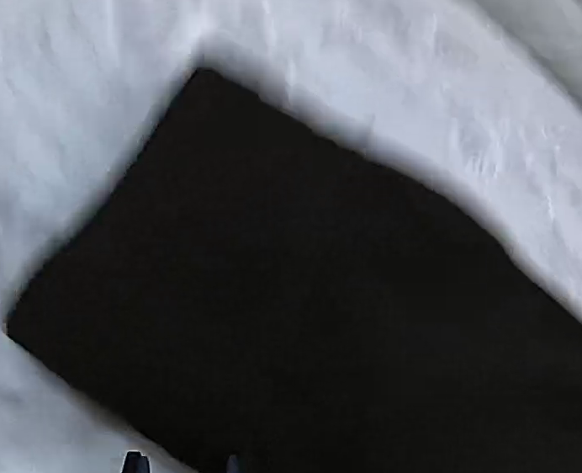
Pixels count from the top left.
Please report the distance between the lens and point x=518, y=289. about 30.4 centimetres
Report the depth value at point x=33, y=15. about 22.7 centimetres
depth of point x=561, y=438 about 25.9 centimetres
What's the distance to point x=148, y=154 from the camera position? about 21.1 centimetres
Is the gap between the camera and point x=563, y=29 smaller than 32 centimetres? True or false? false
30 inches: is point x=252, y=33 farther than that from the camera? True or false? false
